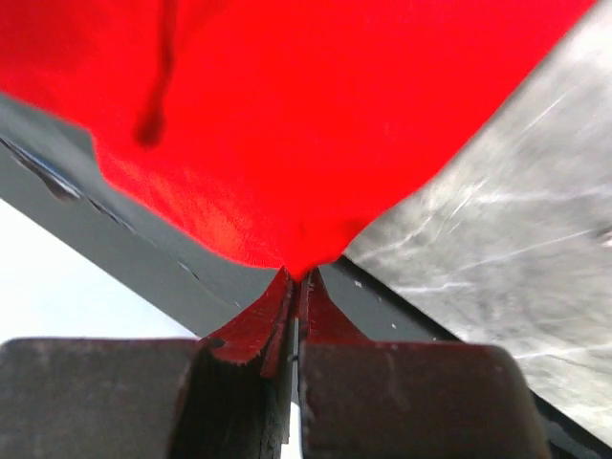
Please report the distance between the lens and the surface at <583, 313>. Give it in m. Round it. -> About 0.13 m from the camera.
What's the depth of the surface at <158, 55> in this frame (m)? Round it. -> It's 0.13 m away.
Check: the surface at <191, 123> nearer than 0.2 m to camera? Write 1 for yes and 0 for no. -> 1
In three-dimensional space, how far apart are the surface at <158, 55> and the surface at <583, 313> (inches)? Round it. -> The distance is about 7 in.
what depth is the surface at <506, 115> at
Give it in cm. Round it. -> Depth: 11 cm.
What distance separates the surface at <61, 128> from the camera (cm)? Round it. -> Close to 18 cm.
